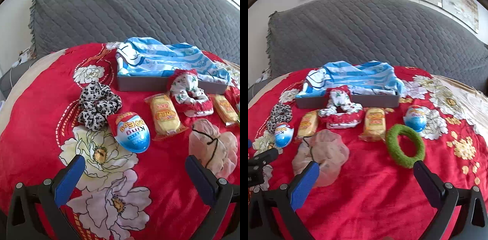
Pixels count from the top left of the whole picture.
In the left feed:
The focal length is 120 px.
width of the chocolate egg at pixel (132, 132) in scene: 2 inches
the chocolate egg at pixel (132, 132) observed depth: 6 inches
the grey box at pixel (138, 83) → the leopard scrunchie at pixel (97, 106) length: 4 inches
est. distance the chocolate egg at pixel (132, 132) to the blue striped cloth at pixel (157, 56): 13 inches
